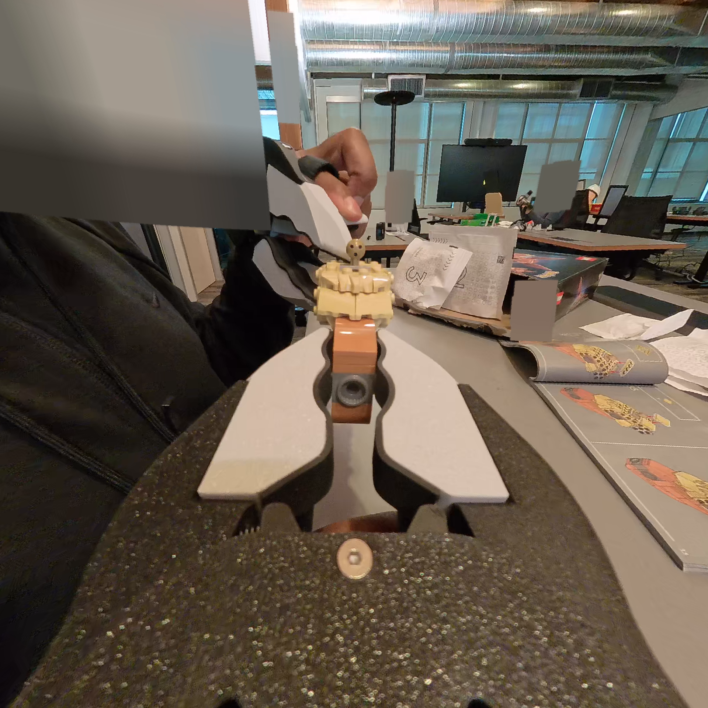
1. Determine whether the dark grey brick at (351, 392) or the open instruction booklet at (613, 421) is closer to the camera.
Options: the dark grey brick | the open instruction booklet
the dark grey brick
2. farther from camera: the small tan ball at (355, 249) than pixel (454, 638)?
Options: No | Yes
Yes
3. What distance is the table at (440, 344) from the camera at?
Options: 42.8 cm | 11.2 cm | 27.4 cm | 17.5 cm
42.8 cm
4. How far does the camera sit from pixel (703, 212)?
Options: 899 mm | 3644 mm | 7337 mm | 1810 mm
3644 mm
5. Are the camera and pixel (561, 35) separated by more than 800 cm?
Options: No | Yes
No
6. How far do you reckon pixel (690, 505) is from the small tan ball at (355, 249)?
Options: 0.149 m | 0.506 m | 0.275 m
0.275 m
